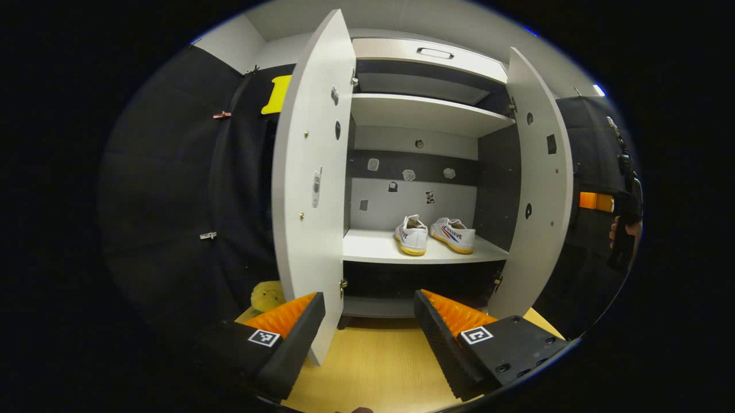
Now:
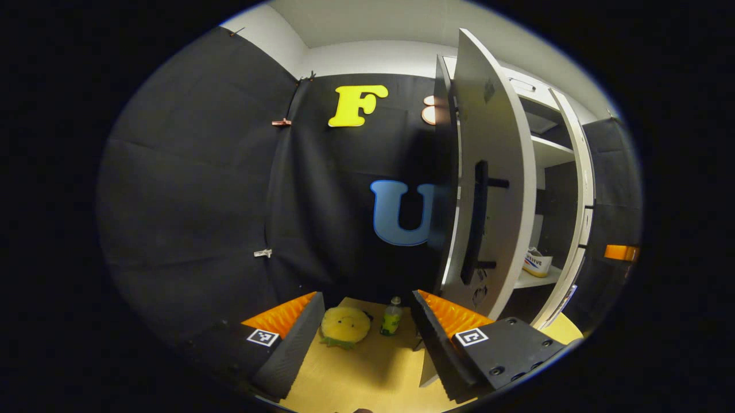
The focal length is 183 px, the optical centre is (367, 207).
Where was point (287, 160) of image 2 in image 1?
[226, 149]
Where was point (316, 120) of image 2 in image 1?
[253, 109]
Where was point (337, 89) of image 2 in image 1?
[273, 80]
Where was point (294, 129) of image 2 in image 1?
[233, 120]
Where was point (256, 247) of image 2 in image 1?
[203, 230]
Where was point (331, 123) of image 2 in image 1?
[263, 111]
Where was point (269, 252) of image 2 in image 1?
[213, 234]
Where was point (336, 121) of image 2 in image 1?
[267, 109]
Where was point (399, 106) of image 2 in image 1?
hidden
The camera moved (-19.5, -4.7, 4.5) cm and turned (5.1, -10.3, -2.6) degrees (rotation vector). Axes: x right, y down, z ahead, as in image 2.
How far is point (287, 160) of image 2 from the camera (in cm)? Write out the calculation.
Match in image 1: (226, 149)
Lens distortion: too large to triangulate
Depth: about 81.3 cm
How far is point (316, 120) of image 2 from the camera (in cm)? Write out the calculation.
Match in image 1: (253, 109)
Lens distortion: too large to triangulate
Depth: about 81.5 cm
